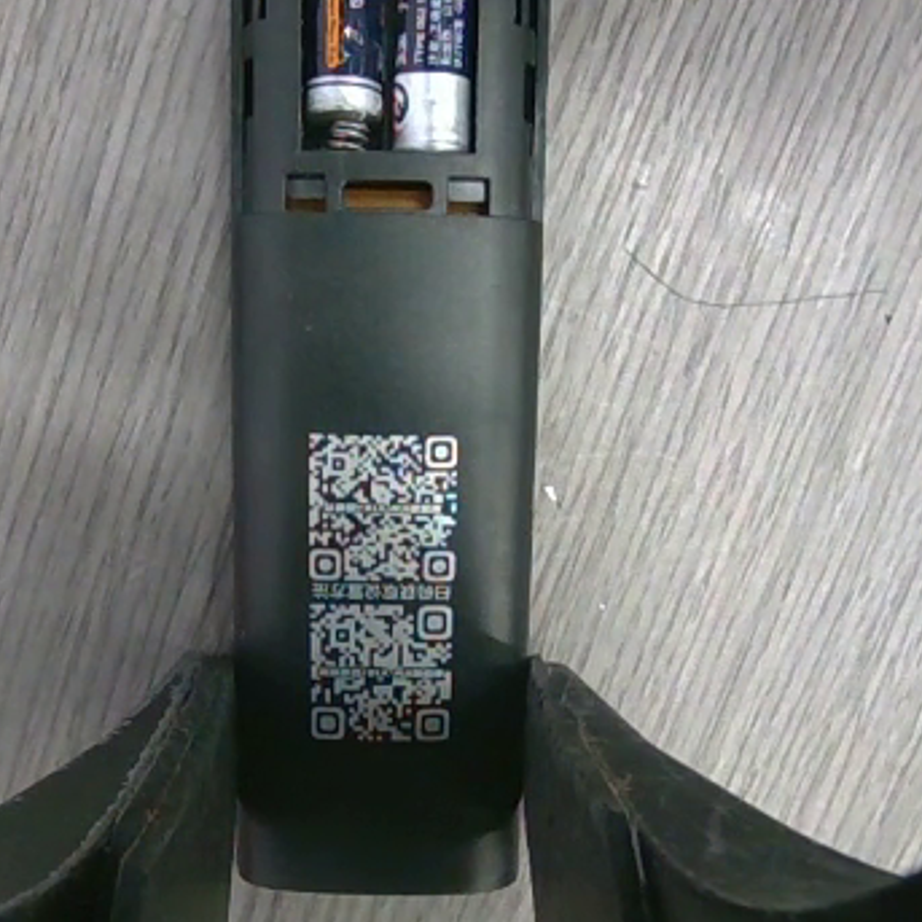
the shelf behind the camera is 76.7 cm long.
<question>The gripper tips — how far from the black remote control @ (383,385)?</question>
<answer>1.7 inches</answer>
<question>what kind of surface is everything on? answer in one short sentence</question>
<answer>it's a grey surface with a streaky wood-grain look.</answer>
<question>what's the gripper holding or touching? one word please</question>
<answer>remote</answer>
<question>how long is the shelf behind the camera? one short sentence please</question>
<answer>the shelf is 76.7 cm long.</answer>
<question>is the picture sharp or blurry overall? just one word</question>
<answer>blurry</answer>
